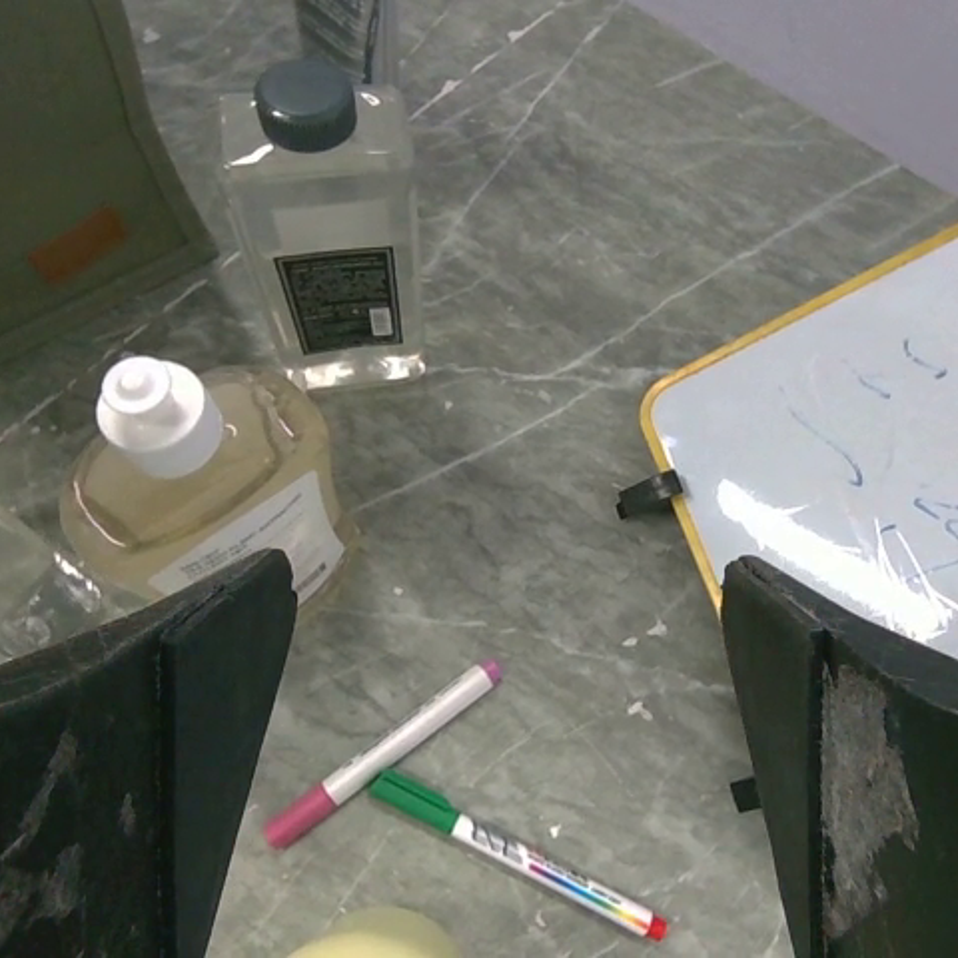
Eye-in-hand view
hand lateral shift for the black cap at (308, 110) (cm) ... left 7.9
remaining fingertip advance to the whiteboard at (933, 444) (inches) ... 5.9
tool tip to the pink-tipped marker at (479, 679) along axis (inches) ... 3.0
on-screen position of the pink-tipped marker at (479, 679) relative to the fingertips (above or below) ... below
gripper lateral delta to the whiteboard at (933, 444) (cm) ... right 17.9
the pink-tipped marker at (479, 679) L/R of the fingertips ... left
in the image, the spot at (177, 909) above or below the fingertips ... below
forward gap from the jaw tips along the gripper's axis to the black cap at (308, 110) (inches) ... 7.6
